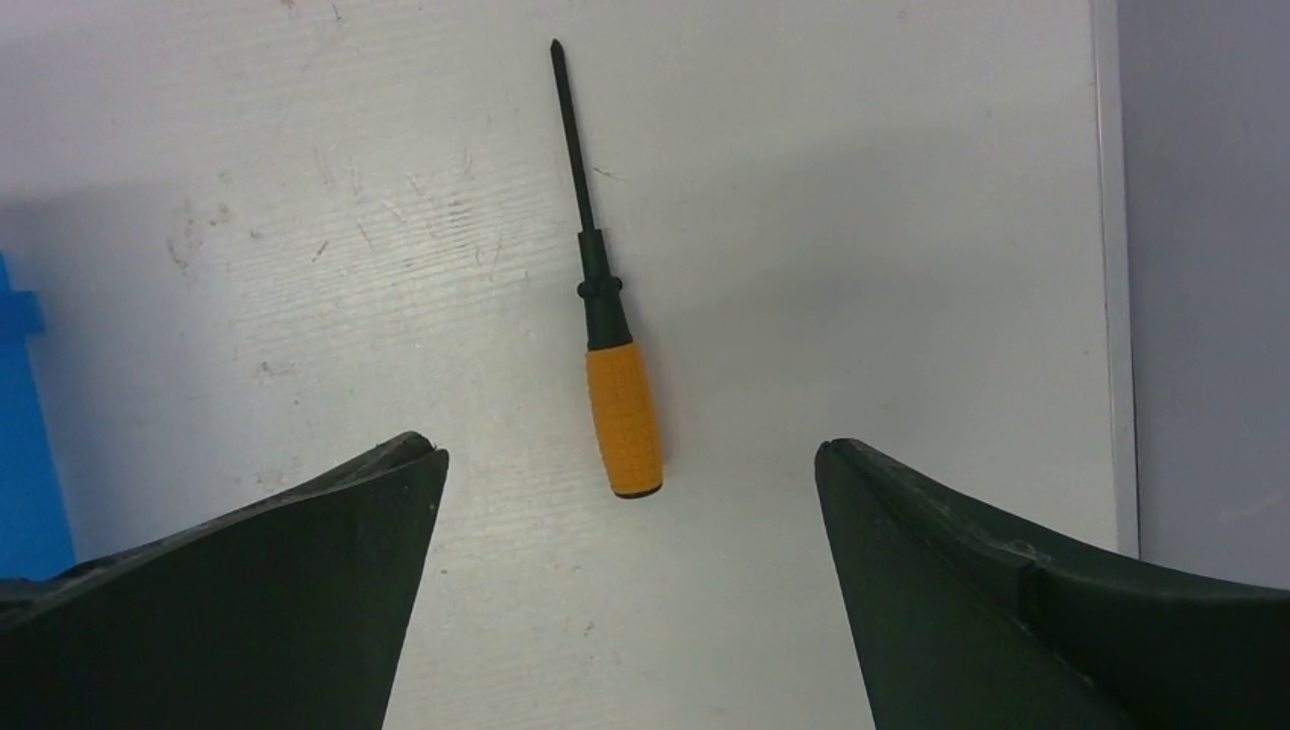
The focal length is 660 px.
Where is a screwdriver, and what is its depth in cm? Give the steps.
Pixel: (624, 422)
Edges: (550, 51), (639, 496)
Apparent span = sqrt((639 - 550)^2 + (496 - 51)^2) = 454 px
Actual span: about 15.9 cm
Distance = focal length * actual span / apparent span = 660 * 15.9 / 454 = 23.1 cm
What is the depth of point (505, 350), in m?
0.249
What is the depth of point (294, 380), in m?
0.249
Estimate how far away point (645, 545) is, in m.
0.266
